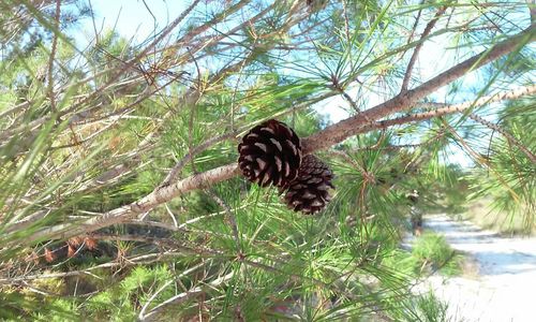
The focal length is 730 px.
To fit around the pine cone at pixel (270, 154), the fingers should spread 6.6 centimeters.
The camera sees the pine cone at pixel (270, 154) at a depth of 73.6 centimeters.
